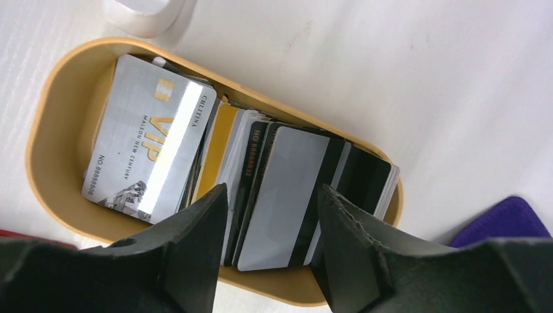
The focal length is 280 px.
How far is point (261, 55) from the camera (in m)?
0.17
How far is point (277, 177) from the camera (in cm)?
15.9
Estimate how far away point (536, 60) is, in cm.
18.6
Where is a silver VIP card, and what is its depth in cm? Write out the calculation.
Location: (160, 104)
Edges: (120, 211), (169, 71)
Size in the image = sqrt((169 - 120)^2 + (211 - 71)^2) = 148 px
True size ≈ 8.2 cm
Distance from the camera = focal length * true size / size in the image = 280 * 8.2 / 148 = 15.5 cm
